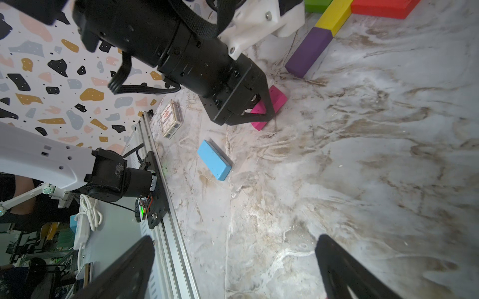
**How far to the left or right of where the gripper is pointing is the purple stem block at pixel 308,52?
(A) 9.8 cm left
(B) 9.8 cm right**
B

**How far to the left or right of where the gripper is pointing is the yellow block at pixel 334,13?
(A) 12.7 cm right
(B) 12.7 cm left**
A

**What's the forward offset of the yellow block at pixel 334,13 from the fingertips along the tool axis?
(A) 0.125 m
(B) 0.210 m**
B

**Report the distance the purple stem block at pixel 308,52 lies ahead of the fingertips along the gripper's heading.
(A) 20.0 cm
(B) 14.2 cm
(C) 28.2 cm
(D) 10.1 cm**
A

